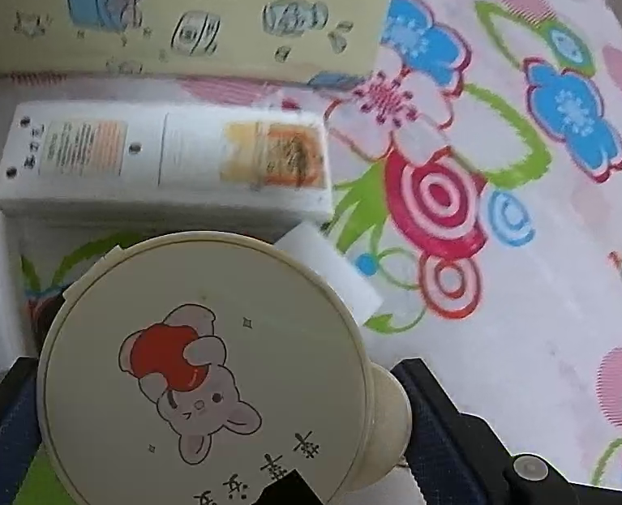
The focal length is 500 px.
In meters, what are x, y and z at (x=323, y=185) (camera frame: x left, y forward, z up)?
(-0.004, 0.175, 0.024)

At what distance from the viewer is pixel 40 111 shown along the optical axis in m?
0.161

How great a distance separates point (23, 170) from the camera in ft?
0.495

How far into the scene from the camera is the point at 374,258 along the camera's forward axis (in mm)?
192

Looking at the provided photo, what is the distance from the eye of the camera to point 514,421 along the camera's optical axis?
0.597ft

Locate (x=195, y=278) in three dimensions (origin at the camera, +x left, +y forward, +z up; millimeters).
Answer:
(24, 105, -6)

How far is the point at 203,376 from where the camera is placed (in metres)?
0.100

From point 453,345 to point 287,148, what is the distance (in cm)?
9.8

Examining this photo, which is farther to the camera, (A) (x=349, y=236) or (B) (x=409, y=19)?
(B) (x=409, y=19)

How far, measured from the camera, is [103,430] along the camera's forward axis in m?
0.095

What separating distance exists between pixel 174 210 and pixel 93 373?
0.077 m

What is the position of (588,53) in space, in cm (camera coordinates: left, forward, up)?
(-20.4, 29.6, 13.5)

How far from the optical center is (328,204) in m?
0.173

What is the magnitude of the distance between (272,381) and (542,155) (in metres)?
0.204

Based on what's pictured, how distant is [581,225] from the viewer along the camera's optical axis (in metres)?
0.228

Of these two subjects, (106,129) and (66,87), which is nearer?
(106,129)

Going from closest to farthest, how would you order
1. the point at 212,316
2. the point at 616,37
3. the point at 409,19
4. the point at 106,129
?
1. the point at 212,316
2. the point at 106,129
3. the point at 409,19
4. the point at 616,37

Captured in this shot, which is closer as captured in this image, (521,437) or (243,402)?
(243,402)

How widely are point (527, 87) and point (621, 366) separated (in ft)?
0.519

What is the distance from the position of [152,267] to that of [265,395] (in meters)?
0.037

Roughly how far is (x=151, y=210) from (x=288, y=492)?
0.105m

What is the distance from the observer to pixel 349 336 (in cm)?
10.4

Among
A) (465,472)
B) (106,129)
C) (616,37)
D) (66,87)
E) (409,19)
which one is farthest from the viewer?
(616,37)
